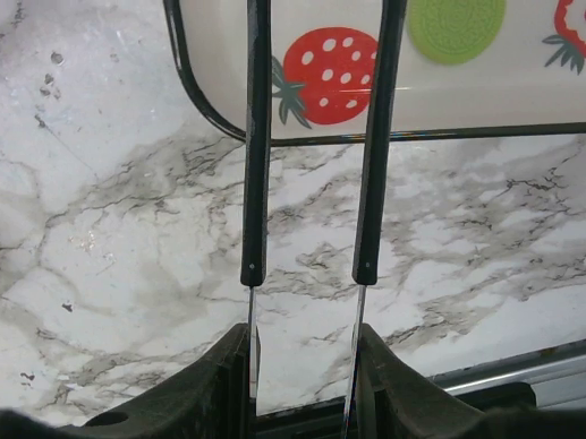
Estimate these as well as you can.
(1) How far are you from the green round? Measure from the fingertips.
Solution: 161 millimeters
